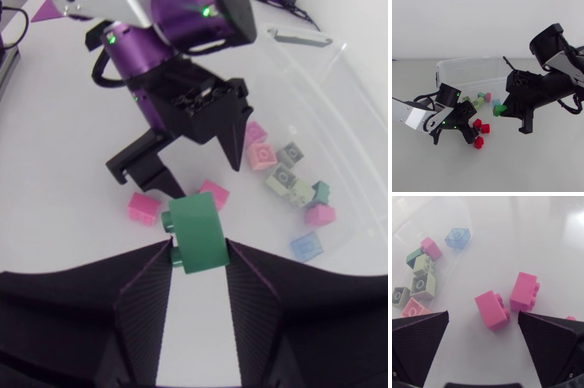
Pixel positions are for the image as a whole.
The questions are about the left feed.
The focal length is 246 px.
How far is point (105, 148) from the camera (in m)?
0.302
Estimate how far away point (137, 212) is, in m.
0.249
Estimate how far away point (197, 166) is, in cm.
32.2
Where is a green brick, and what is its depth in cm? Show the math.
Position in the image: (198, 228)
Opposite edges: (185, 197), (203, 270)
Apparent size = sqrt((203 - 185)^2 + (270 - 197)^2) = 75 px
Actual size: about 3.1 cm
Depth = focal length * actual size / apparent size = 246 * 3.1 / 75 = 10.2 cm
